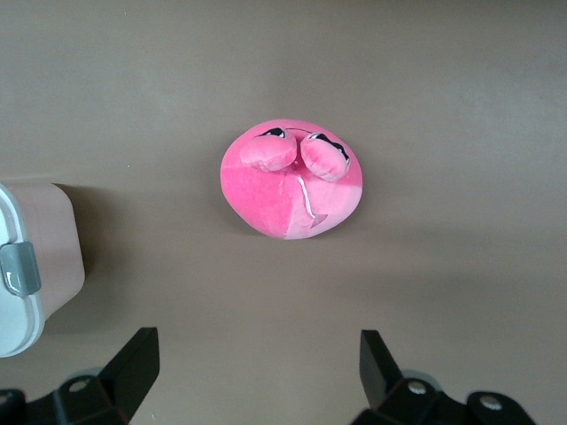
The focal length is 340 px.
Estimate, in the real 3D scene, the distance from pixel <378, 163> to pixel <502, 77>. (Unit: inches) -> ~8.2 inches
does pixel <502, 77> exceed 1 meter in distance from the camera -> Nope
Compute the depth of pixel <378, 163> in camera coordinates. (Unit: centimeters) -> ~51.2 centimeters
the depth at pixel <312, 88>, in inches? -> ~19.6 inches
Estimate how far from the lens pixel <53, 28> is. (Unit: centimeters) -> ~49.8 centimeters
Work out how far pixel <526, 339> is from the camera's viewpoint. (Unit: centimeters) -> ~55.3 centimeters
